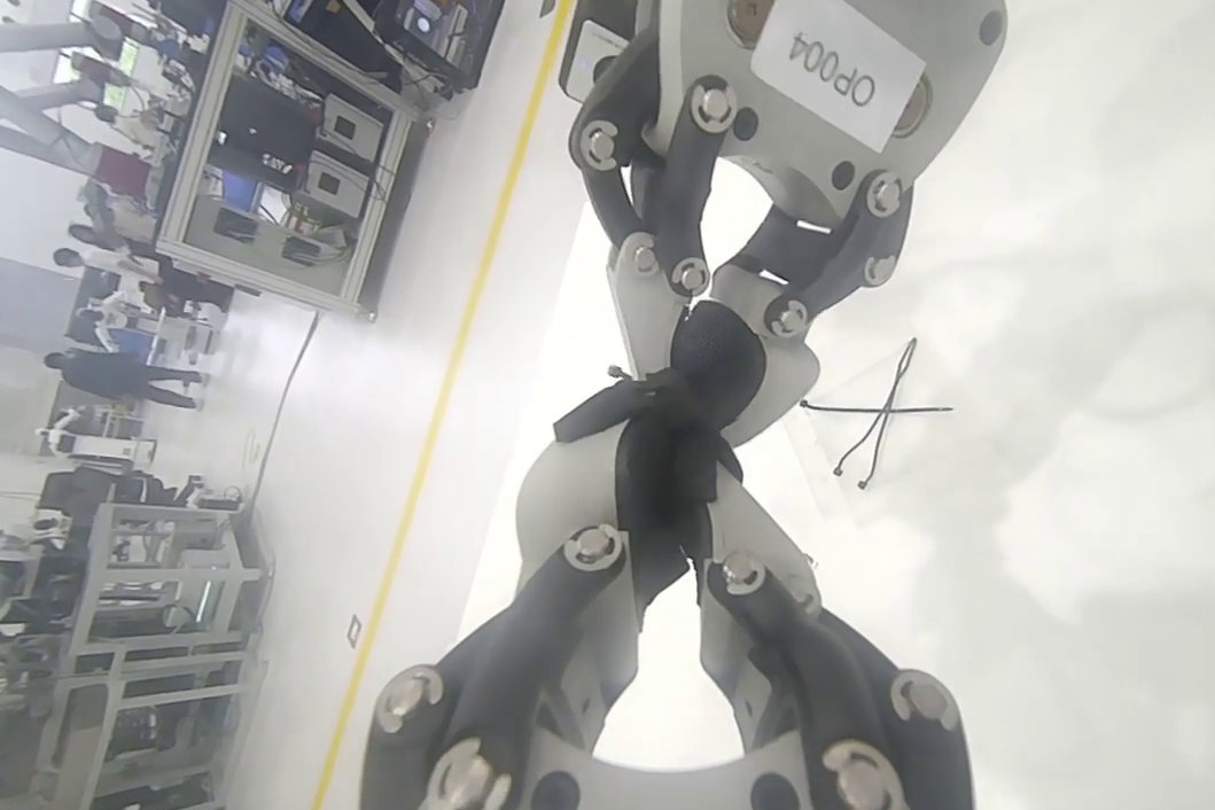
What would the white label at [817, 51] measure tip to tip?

3 cm

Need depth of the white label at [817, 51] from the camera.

10 cm

